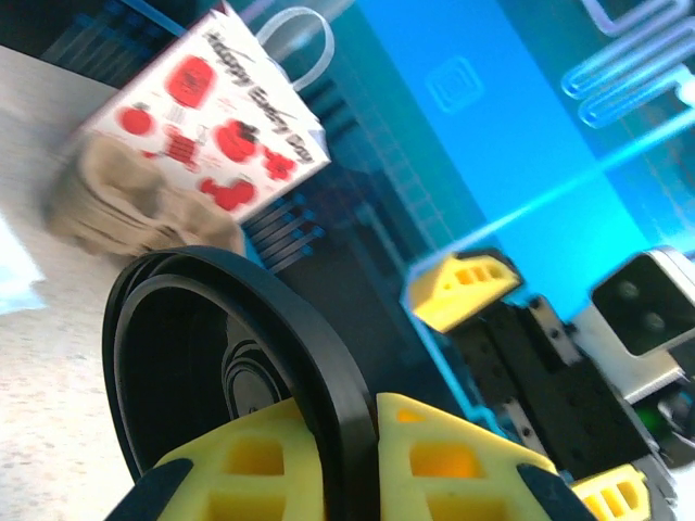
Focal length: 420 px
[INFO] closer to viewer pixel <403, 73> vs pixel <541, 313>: pixel <541, 313>
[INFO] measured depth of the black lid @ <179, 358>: 126 mm
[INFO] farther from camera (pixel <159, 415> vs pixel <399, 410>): pixel <159, 415>
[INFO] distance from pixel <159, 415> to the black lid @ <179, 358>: 20 mm
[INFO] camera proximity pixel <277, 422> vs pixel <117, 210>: pixel <277, 422>
